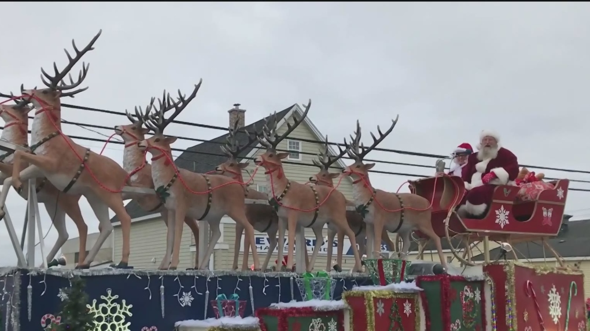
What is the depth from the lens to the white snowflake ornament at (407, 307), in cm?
669.5
